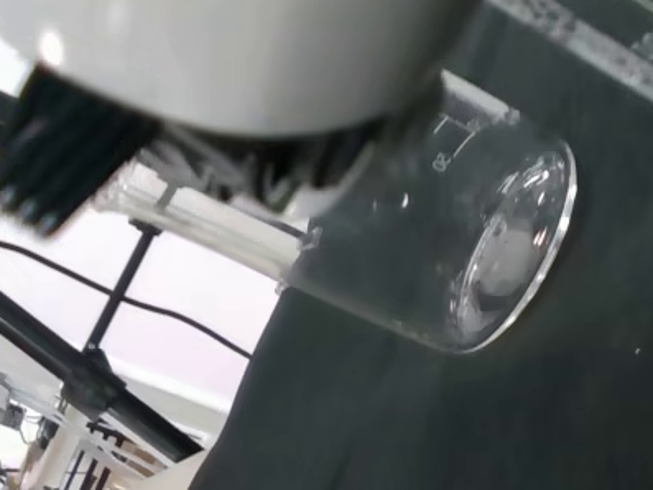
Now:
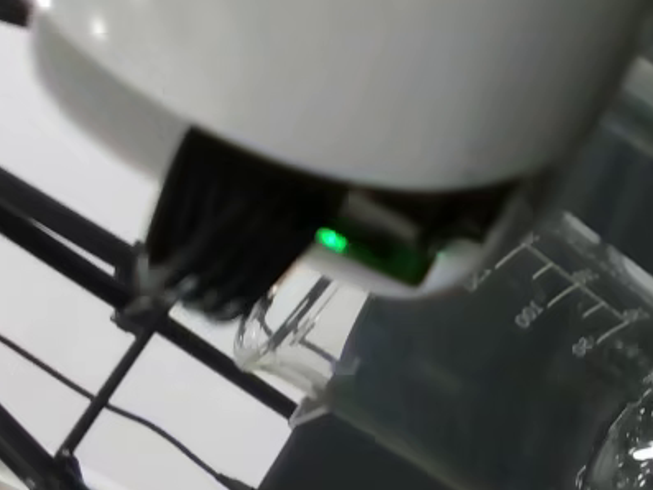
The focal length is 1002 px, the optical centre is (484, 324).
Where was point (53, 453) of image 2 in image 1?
[80, 348]
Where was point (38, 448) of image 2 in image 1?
[65, 345]
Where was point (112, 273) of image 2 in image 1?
hidden
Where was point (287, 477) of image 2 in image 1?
[273, 338]
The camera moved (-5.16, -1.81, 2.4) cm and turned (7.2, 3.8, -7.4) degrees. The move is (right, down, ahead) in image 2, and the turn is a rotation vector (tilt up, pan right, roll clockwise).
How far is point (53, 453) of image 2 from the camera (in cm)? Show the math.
In image 1: (80, 348)
Lens distortion: small
With the camera's turn undone = (80, 348) rotated by (-7.2, -3.8, 7.4) degrees = (-11, 418)
Shift in x = -11 - 53 = -64 px
Pixels from centre = -11 - 484 = -495 px
Depth = (focal length × move right - pixels from centre × move ahead) / shift = (1002 × (-5.16) - (-495) × 2.4) / (-64) = (-5170.32 - (-1188)) / (-64) = -3982.32 / (-64) = 62.2 cm
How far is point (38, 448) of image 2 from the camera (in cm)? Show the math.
In image 1: (65, 345)
Lens distortion: small
With the camera's turn undone = (65, 345) rotated by (-7.2, -3.8, 7.4) degrees = (-26, 413)
Shift in x = -26 - 38 = -64 px
Pixels from centre = -26 - 484 = -510 px
Depth = (focal length × move right - pixels from centre × move ahead) / shift = (1002 × (-5.16) - (-510) × 2.4) / (-64) = (-5170.32 - (-1224)) / (-64) = -3946.32 / (-64) = 61.7 cm
